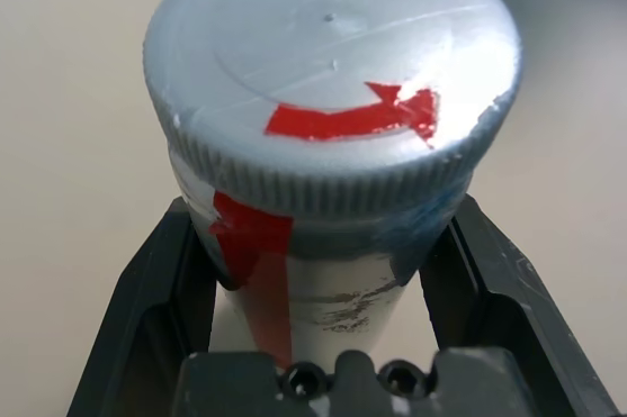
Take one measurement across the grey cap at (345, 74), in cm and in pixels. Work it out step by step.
Actual span ~ 5.4 cm
Edges: (145, 74), (518, 74)
Apparent span = 518 - 145 = 373 px
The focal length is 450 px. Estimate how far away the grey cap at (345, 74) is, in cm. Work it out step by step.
Depth = focal length * actual span / apparent span = 450 * 5.4 / 373 = 6.5 cm
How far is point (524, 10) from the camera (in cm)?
28.9
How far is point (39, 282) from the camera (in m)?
0.17
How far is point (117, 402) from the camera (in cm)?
6.5
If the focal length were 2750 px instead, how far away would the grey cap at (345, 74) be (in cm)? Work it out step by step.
Depth = focal length * actual span / apparent span = 2750 * 5.4 / 373 = 39.8 cm
